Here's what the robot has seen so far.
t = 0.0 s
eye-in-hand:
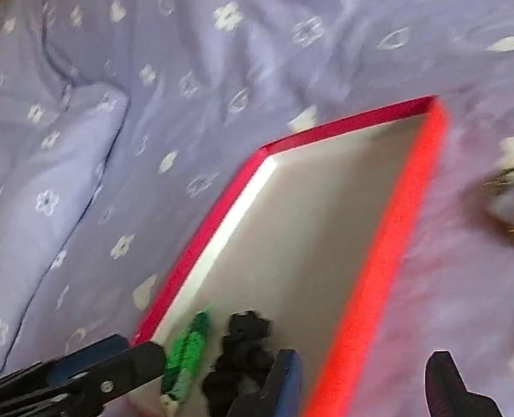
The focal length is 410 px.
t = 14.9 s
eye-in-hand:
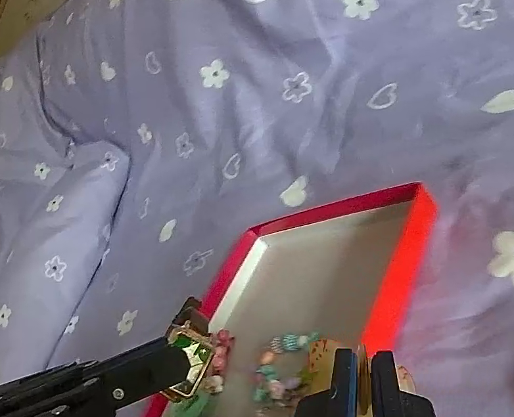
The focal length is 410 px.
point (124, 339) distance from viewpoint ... 49.4 cm
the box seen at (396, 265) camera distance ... 22.5 cm
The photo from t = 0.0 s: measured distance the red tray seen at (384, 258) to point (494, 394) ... 9.5 cm
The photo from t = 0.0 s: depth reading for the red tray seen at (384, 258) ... 20.9 cm
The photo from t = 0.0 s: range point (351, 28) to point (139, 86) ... 46.4 cm
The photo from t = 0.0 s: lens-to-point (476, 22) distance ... 35.3 cm
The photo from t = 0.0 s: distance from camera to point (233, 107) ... 58.3 cm
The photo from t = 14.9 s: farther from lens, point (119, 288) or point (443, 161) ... point (119, 288)
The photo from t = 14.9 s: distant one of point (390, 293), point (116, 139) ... point (116, 139)
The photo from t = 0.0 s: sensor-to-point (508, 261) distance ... 18.0 cm
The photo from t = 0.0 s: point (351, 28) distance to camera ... 48.6 cm
